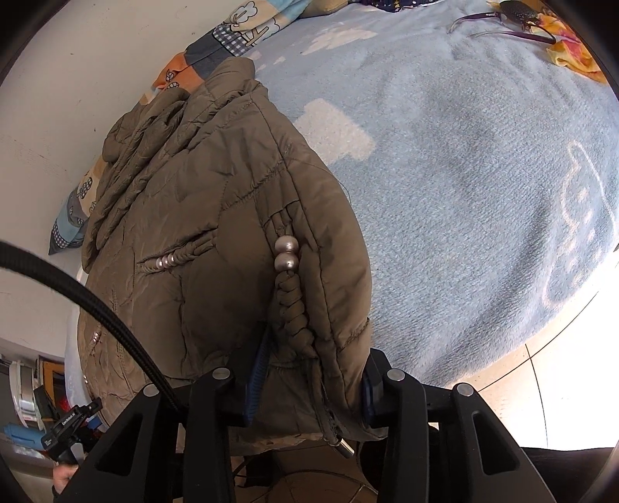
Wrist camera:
Point [357, 147] is how far from the camera? [cm]
approx. 15.2 cm

Point [362, 199] is how far from the camera? [cm]
approx. 14.0 cm

Point [359, 334] is how far from the camera? [cm]
approx. 8.8 cm

Point [284, 253] is how far from the camera? [cm]
approx. 10.5 cm

